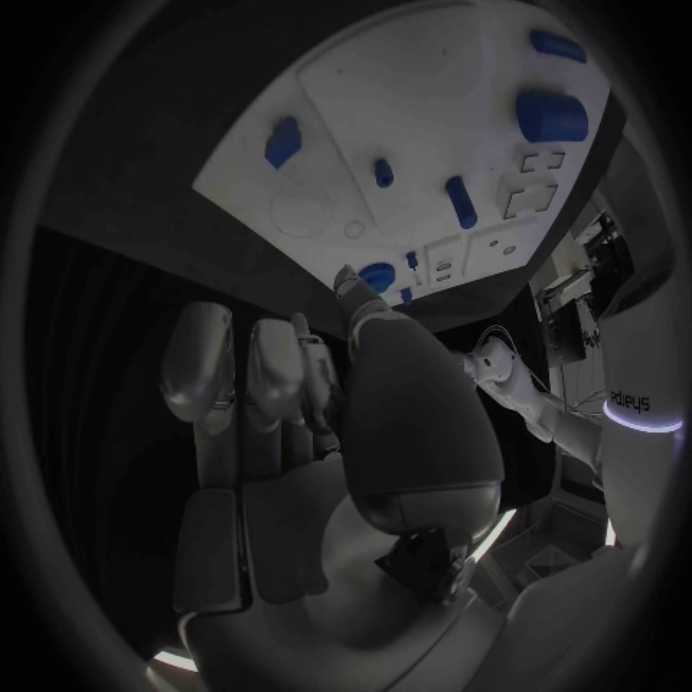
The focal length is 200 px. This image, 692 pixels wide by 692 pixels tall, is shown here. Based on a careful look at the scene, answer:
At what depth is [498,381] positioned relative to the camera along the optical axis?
0.395 metres

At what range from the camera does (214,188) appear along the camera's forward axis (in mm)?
121

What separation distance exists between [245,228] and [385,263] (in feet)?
0.625

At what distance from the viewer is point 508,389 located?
37.7 centimetres

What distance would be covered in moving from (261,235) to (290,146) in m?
0.110

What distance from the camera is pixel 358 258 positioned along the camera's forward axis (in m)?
0.254

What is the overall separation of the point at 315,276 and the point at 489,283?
1.312ft

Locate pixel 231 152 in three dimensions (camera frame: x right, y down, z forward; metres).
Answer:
(-0.079, -0.112, 0.100)

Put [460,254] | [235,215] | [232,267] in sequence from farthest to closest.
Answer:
[460,254]
[232,267]
[235,215]

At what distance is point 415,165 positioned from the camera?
11.9 cm

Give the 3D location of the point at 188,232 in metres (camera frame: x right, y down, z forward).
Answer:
(-0.163, -0.097, 0.156)

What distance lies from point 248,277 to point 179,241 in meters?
0.106

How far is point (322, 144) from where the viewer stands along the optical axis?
112 millimetres

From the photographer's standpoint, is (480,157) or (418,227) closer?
(480,157)

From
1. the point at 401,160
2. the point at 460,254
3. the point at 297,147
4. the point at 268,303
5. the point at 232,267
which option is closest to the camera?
the point at 297,147

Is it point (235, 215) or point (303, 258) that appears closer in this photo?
point (235, 215)

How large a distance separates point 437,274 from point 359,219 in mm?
180

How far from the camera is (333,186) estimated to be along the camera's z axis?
148 millimetres

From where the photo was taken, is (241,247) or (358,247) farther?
(358,247)

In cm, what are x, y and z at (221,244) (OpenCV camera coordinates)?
(-13.6, -9.3, 18.6)

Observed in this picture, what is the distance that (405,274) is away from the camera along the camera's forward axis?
1.012ft

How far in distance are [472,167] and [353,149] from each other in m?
0.104

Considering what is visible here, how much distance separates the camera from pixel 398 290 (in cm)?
36.0
